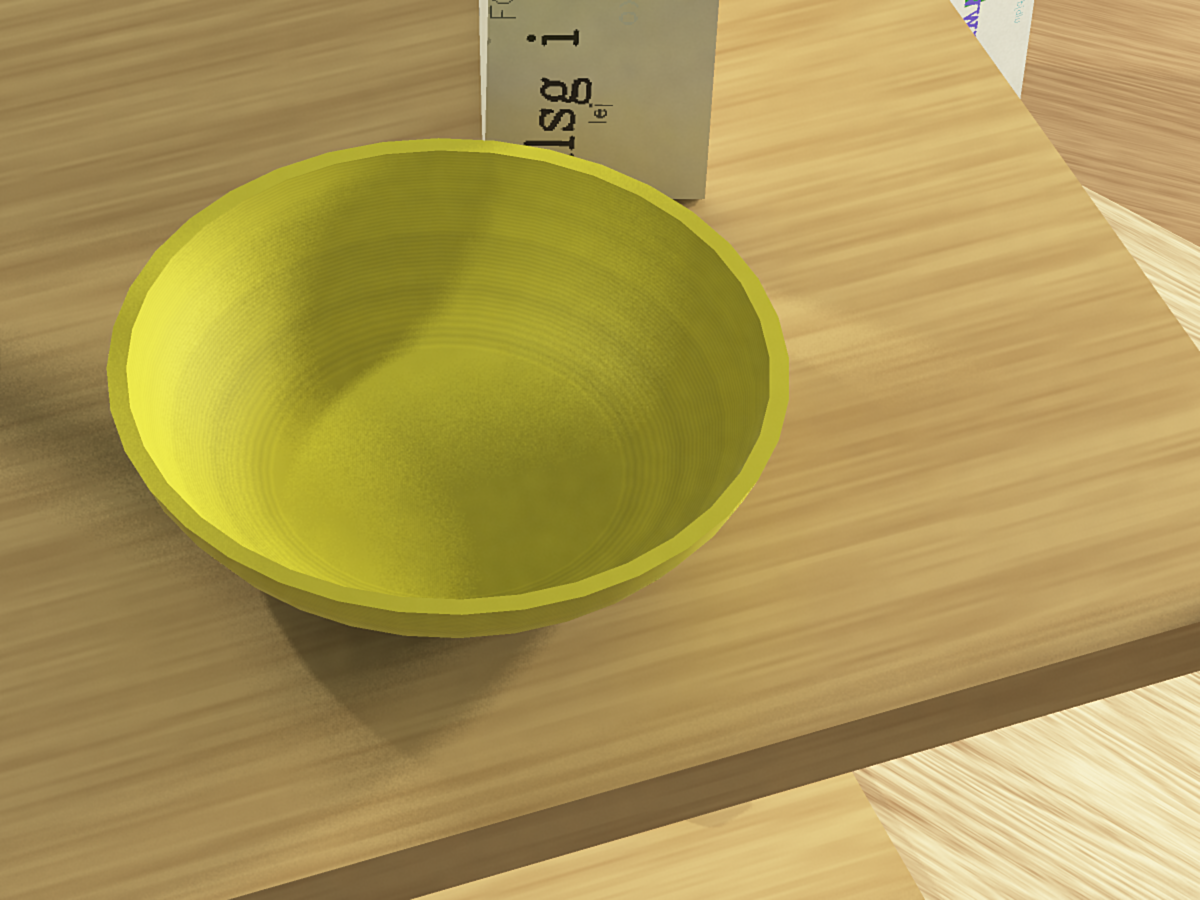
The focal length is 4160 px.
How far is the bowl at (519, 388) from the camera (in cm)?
63.6
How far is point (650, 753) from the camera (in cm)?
61.9
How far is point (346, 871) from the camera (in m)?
0.60
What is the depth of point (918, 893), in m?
0.88
